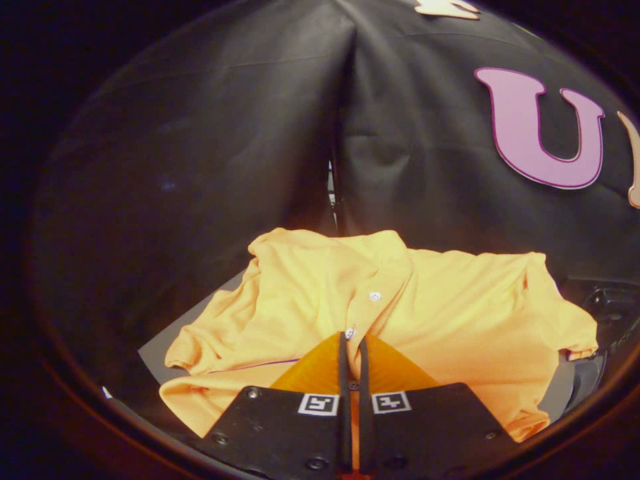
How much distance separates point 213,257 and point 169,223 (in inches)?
3.75

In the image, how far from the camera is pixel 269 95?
26.1cm

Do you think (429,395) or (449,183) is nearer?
(429,395)

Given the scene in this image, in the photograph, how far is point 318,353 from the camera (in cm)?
11.2

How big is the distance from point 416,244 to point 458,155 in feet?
0.928

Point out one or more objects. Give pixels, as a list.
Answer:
- grey bench (155, 350)
- orange shirt (458, 313)

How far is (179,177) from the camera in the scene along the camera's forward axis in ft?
0.764

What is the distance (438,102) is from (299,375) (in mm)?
532

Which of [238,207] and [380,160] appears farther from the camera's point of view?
[380,160]

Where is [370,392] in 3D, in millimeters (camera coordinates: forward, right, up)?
(69, 18, -74)

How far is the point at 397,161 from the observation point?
0.444 m

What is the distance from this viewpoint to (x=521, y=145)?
0.815 feet

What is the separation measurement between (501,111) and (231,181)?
514mm

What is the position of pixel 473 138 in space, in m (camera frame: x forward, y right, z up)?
(0.318, 0.300, 0.249)

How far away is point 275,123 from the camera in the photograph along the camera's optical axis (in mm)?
290

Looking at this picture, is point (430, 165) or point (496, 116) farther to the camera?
point (430, 165)

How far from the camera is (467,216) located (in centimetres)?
41.6

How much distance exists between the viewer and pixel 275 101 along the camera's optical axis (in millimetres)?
271
